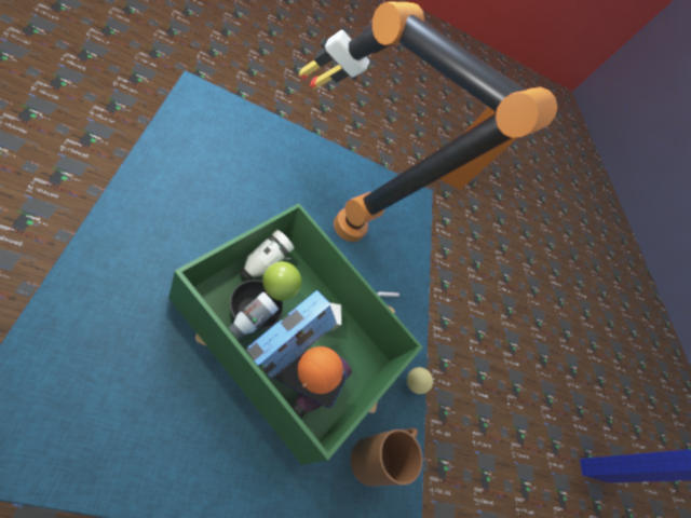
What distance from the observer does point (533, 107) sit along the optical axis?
59.5 cm

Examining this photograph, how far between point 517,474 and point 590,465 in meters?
0.42

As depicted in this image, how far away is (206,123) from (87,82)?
114.6cm

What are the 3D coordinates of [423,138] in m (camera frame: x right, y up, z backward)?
(0.520, 0.800, -2.678)

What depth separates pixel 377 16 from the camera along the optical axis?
2.395 feet

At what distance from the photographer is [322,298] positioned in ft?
2.36

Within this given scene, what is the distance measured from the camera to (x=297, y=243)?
0.93m

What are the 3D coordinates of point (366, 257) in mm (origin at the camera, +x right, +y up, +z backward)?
(54, 4, -1037)

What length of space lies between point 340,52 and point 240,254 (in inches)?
18.36

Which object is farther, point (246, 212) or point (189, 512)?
point (246, 212)

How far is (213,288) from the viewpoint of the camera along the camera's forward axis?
0.82 metres

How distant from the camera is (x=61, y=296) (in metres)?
0.69

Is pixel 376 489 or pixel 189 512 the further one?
pixel 376 489

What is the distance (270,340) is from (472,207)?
2.14m

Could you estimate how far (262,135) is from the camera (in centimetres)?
107.9

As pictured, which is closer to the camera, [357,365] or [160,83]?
[357,365]

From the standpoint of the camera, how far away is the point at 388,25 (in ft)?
2.36
